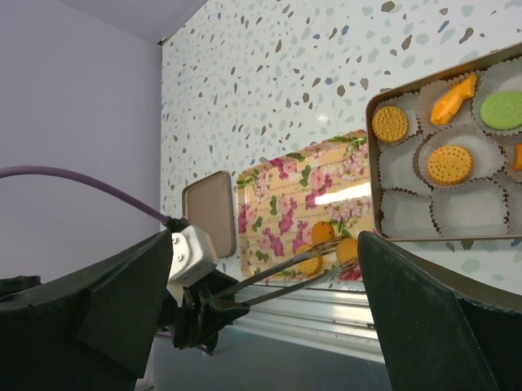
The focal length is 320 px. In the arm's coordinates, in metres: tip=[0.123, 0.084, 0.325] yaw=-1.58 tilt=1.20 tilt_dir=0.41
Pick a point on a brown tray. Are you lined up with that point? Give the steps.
Brown tray: at (483, 63)
Going straight down, the gripper lands at: (466, 242)
Error right in the picture: about 0.040 m
Error up in the picture: about 0.189 m
Picture right, in the arm's axes = (cos(yaw), sin(yaw)) = (cos(-1.58), sin(-1.58)) = (-0.009, -1.000)
Picture up, in the arm's axes = (-sin(yaw), cos(yaw)) = (1.000, -0.009)
Move = error right * picture right + error up * picture up = 0.040 * (-0.009, -1.000) + 0.189 * (1.000, -0.009) = (0.189, -0.042) m
New position = tip + move = (0.123, 0.084) + (0.189, -0.042) = (0.312, 0.042) m
Length of the move = sqrt(0.189^2 + (-0.042)^2) = 0.194 m
Lined up (within 0.02 m)? 0.194 >= 0.02, so no
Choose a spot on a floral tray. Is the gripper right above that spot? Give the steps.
Floral tray: at (312, 185)
Going straight down, the gripper lands at: (466, 242)
Error right in the picture: about -0.214 m
Error up in the picture: about 0.095 m
Picture right, in the arm's axes = (cos(yaw), sin(yaw)) = (cos(-1.58), sin(-1.58)) = (-0.009, -1.000)
Picture up, in the arm's axes = (-sin(yaw), cos(yaw)) = (1.000, -0.009)
Move = error right * picture right + error up * picture up = -0.214 * (-0.009, -1.000) + 0.095 * (1.000, -0.009) = (0.097, 0.213) m
New position = tip + move = (0.123, 0.084) + (0.097, 0.213) = (0.220, 0.297) m
Length of the move = sqrt(0.097^2 + 0.213^2) = 0.234 m
Lined up (within 0.02 m)? 0.234 >= 0.02, so no
